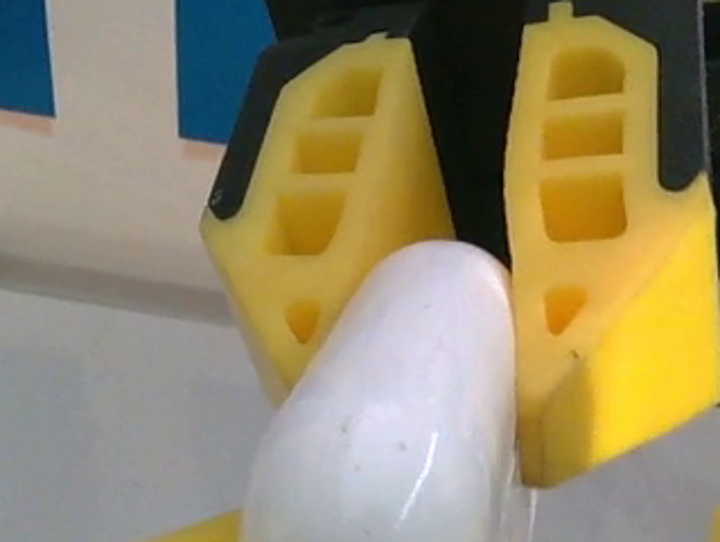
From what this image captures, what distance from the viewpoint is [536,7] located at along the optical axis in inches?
5.01

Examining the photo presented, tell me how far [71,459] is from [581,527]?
33.1 cm

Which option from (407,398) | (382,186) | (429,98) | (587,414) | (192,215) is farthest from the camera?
(192,215)

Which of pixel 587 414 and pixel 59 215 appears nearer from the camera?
pixel 587 414

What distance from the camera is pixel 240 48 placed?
2.363 feet

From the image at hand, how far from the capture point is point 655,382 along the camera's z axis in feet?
0.331

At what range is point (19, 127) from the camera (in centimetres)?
80.9

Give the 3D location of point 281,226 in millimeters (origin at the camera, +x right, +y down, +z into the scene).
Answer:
(-10, -6, 122)

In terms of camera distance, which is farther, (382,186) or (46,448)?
(46,448)

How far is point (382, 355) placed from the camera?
80 millimetres

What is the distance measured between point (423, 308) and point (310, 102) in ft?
0.176

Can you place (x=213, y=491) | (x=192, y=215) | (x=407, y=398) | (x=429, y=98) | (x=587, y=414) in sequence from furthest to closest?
1. (x=192, y=215)
2. (x=213, y=491)
3. (x=429, y=98)
4. (x=587, y=414)
5. (x=407, y=398)

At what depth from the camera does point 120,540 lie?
549mm

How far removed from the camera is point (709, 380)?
108 millimetres

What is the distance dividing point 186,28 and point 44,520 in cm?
38.0

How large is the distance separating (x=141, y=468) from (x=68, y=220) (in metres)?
0.318

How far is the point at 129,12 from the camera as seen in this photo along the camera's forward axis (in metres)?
0.732

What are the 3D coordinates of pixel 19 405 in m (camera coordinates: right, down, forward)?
(-0.233, 0.092, 0.659)

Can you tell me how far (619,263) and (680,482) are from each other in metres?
0.554

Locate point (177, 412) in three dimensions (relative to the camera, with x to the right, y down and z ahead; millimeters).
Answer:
(-126, 98, 654)

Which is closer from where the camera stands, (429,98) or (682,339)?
(682,339)

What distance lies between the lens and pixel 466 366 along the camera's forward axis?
8.2 centimetres

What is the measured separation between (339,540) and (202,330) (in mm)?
679
